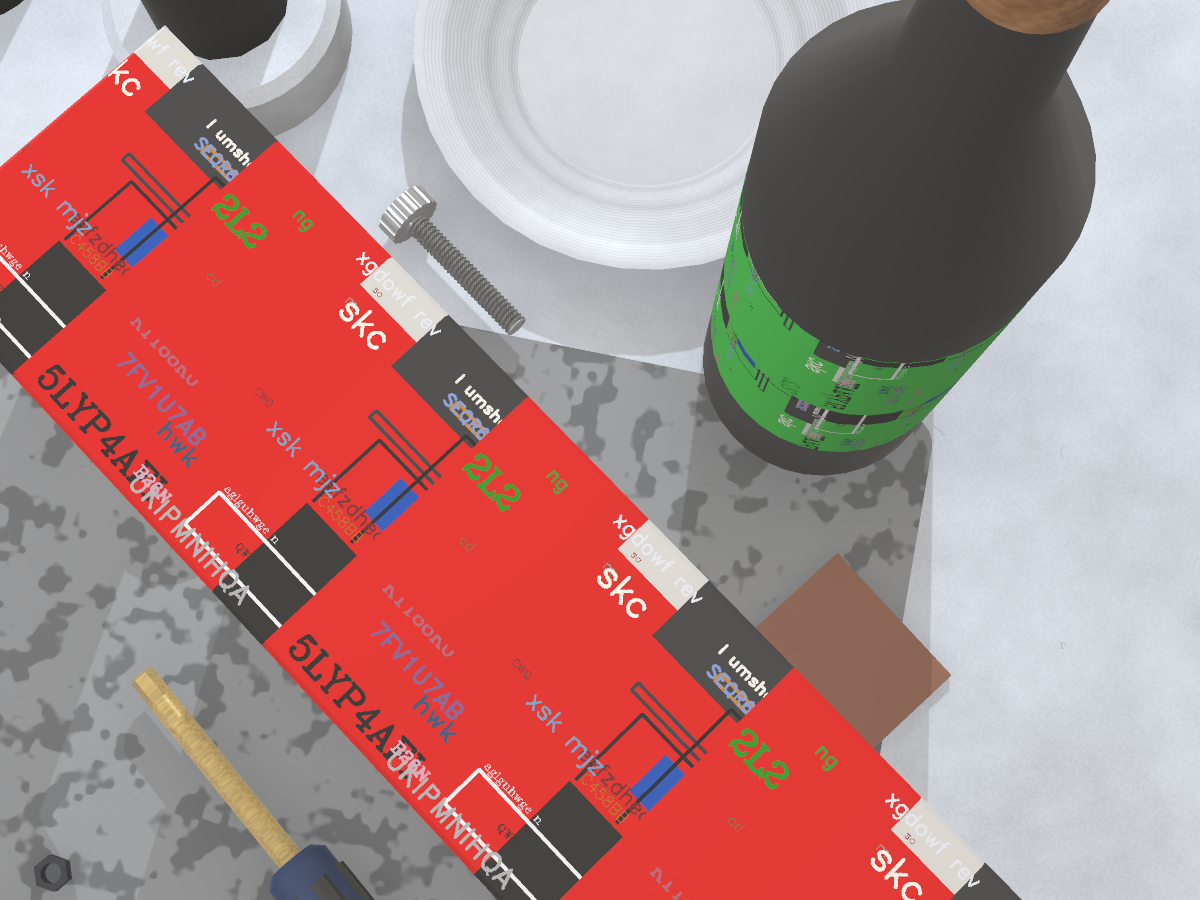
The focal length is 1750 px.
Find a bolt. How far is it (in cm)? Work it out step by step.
Position in the image: (417, 225)
Endpoints: (394, 201), (520, 327)
Size in the image = sqrt((520 - 394)^2 + (327 - 201)^2) = 178 px
Physical size: about 5.8 cm
Distance from the camera = focal length * physical size / size in the image = 1750 * 5.8 / 178 = 57.0 cm
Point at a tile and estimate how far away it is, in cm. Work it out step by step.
Position in the image: (854, 650)
Endpoints: (796, 590), (911, 712)
Size in the image = sqrt((911 - 796)^2 + (712 - 590)^2) = 168 px
Physical size: about 5.2 cm
Distance from the camera = focal length * physical size / size in the image = 1750 * 5.2 / 168 = 54.2 cm
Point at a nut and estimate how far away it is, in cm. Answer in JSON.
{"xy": [42, 875], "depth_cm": 53.7}
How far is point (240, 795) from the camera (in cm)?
53.0
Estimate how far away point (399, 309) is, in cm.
27.5
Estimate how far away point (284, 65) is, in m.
0.555
